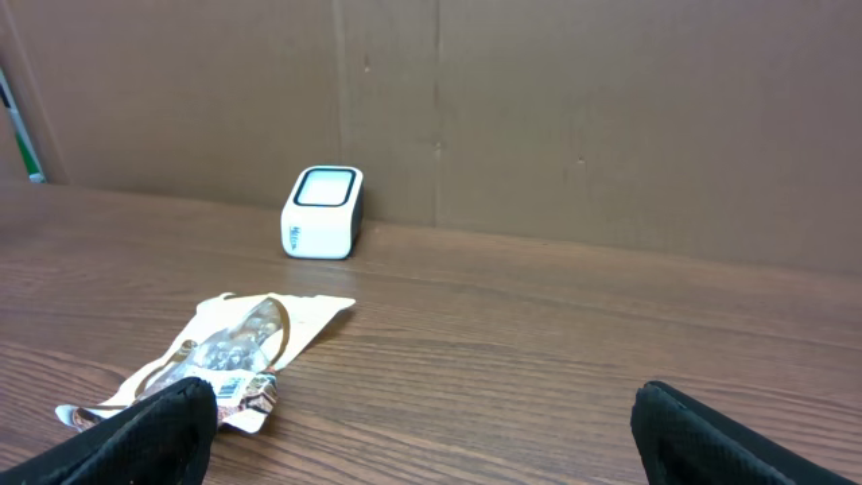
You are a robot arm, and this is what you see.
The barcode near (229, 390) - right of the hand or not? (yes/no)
no
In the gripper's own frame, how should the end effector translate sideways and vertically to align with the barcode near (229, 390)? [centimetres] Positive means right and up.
-13.8, -14.8
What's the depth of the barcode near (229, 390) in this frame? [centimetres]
30.2
